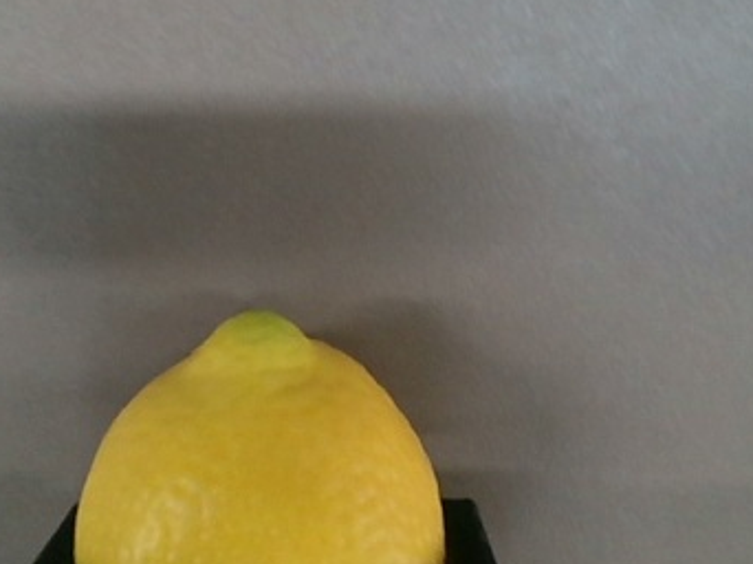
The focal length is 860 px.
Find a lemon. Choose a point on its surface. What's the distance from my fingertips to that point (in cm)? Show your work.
Where the fingertips would meet: at (273, 538), depth ≈ 16.4 cm
Lemon: at (263, 549), depth ≈ 11.8 cm
Forward = object depth - fingertip depth = 11.8 - 16.4 = -4.6 cm
Right of the fingertips ≈ 0.2 cm
Down from the fingertips ≈ -1.5 cm
Distance = √(forward² + right² + down²) = √((-4.6)² + 0.2² + (-1.5)²) = 4.8 cm
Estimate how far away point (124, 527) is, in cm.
12.1
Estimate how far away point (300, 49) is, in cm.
16.0
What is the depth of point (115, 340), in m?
0.17
